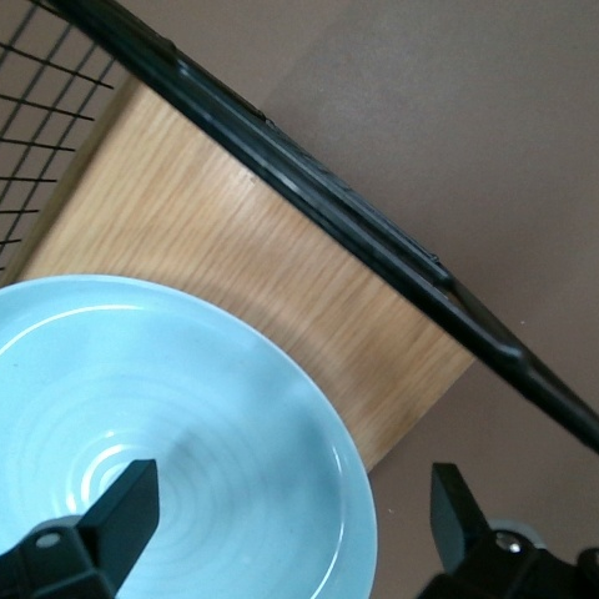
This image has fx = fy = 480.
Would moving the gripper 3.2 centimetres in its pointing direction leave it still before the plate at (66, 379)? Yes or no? No.
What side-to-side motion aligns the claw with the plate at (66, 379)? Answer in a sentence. Laterally, the plate at (66, 379) lies away from the gripper tips by 8.5 centimetres left.
